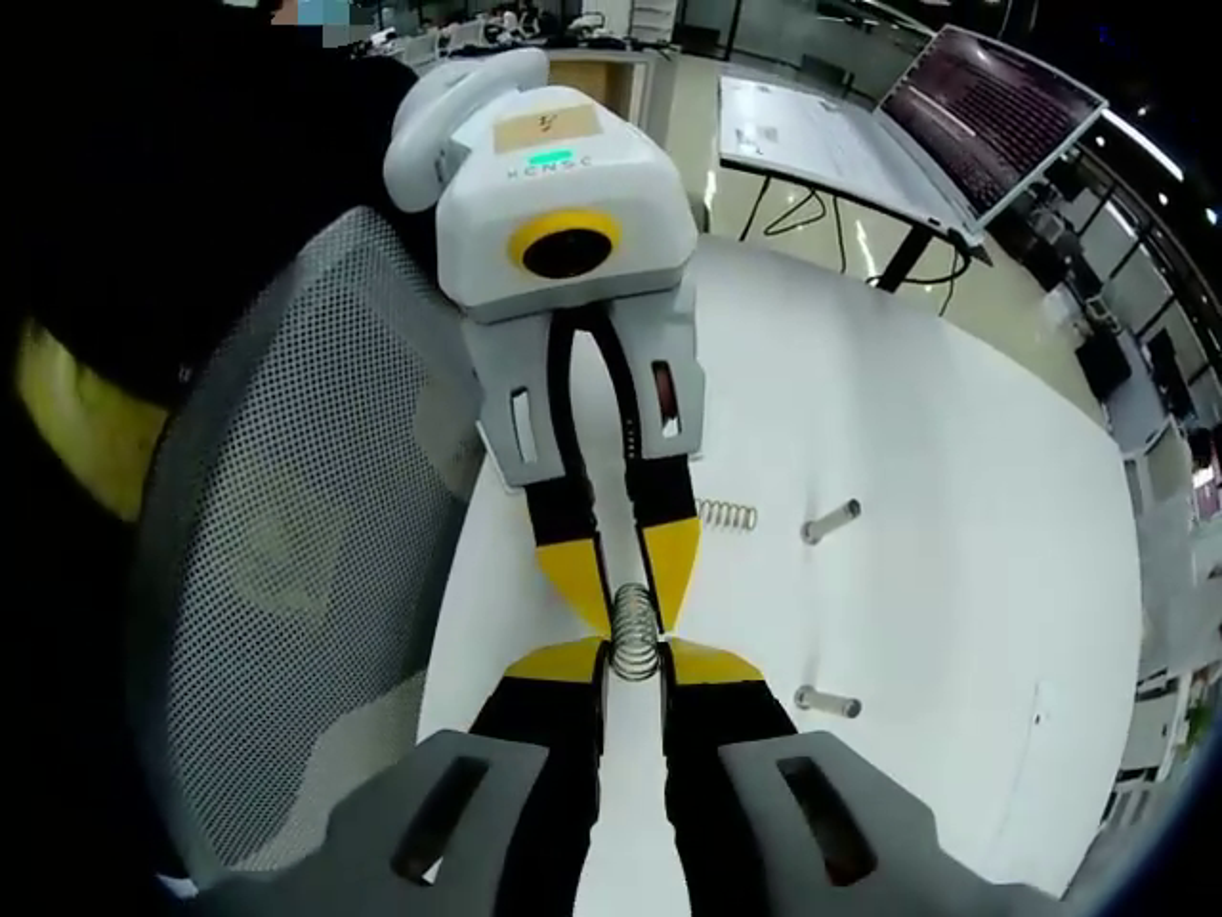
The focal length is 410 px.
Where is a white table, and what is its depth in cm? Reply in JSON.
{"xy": [934, 442], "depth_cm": 30.6}
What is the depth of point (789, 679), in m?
0.223
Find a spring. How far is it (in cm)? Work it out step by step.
Pixel: (632, 625)
Edges: (611, 632), (659, 632)
Apparent size = 659 - 611 = 48 px
Actual size ≈ 1.6 cm
Distance from the camera = focal length * actual size / apparent size = 410 * 1.6 / 48 = 13.7 cm
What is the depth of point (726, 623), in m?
0.237
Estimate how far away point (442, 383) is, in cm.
25.4
